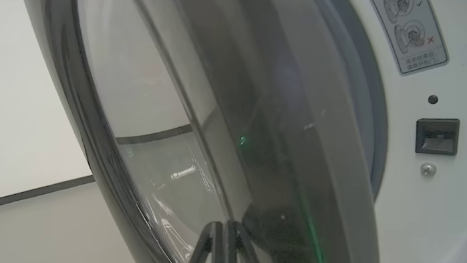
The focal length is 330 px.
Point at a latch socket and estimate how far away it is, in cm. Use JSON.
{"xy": [437, 136], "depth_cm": 18.8}
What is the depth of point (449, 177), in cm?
19.1
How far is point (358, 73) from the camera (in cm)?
20.3
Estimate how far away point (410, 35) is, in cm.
17.5
